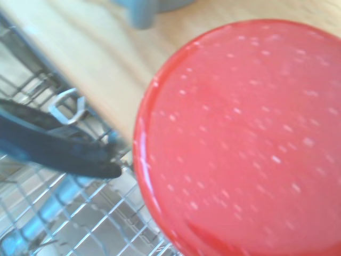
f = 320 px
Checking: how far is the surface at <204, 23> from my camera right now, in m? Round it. 0.19 m
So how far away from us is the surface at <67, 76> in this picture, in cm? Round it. 18 cm
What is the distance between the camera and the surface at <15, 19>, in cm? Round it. 19 cm
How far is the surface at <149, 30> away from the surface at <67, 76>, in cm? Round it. 5 cm
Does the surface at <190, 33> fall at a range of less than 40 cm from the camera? yes
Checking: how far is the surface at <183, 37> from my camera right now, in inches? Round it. 7 in
